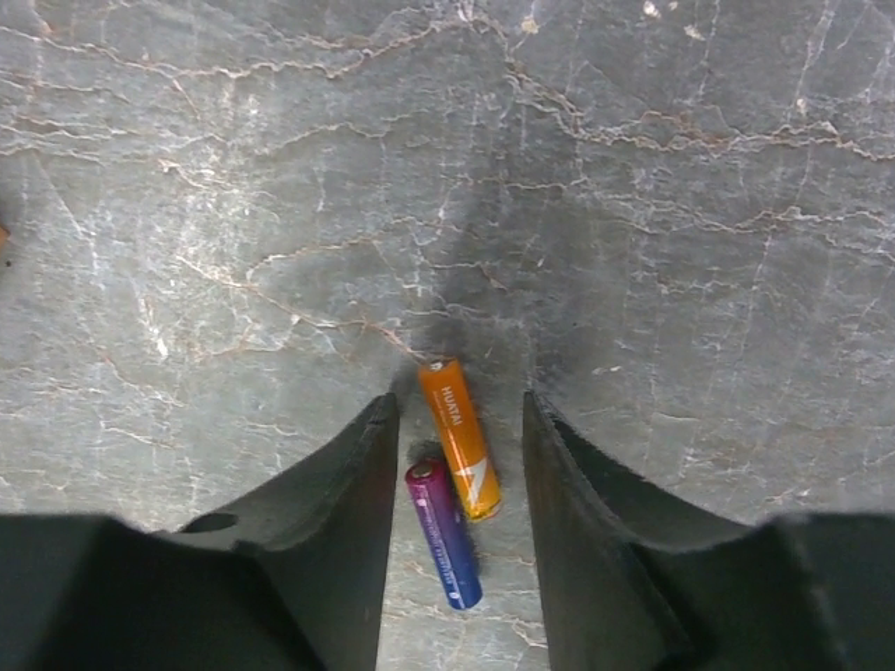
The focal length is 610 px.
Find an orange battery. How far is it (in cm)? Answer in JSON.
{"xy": [441, 376], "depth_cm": 14.8}
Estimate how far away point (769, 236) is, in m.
0.144
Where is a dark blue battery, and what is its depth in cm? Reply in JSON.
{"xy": [441, 517], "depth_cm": 15.7}
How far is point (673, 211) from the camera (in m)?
0.142
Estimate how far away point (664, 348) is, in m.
0.153
